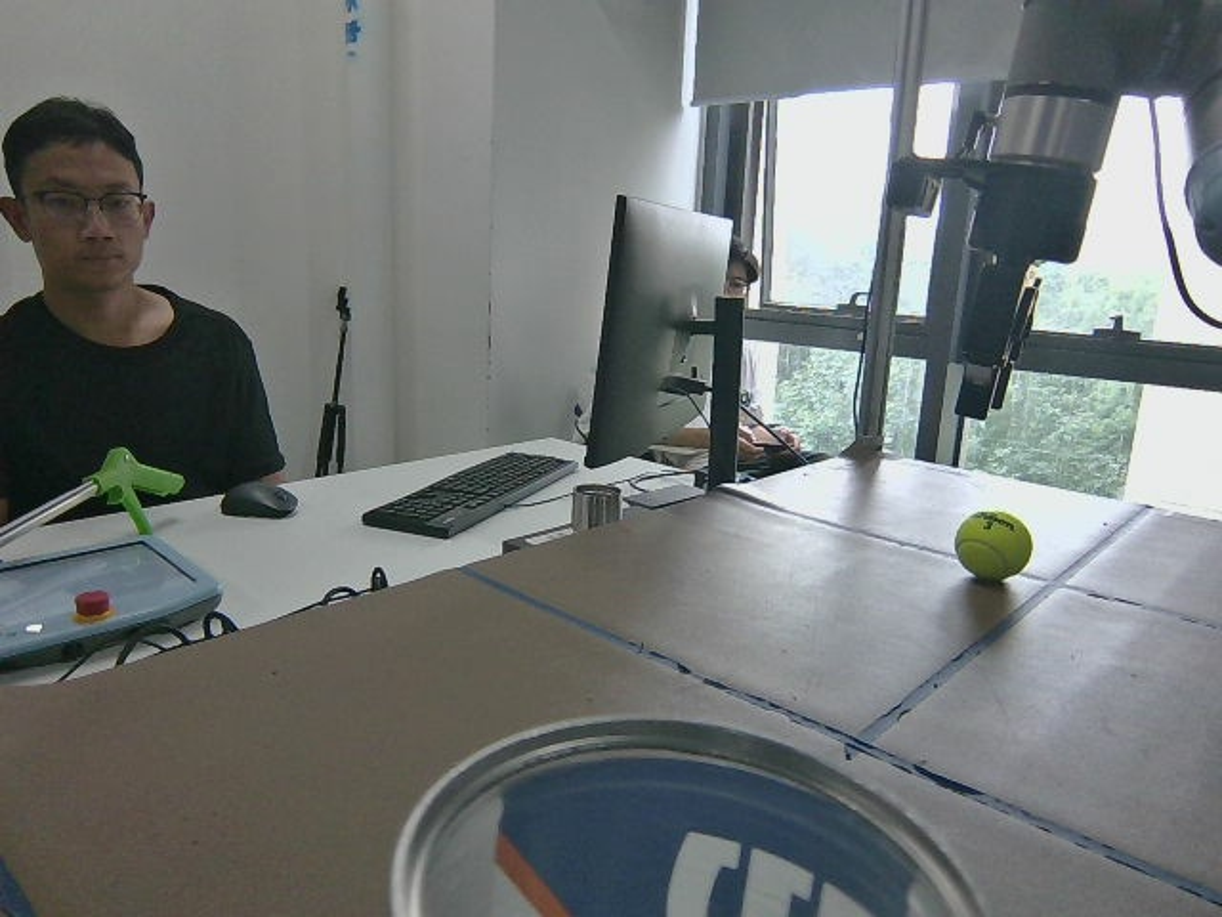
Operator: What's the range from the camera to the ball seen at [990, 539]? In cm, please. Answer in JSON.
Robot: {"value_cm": 81.4}
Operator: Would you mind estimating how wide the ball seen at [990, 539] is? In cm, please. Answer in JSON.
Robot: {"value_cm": 6.5}
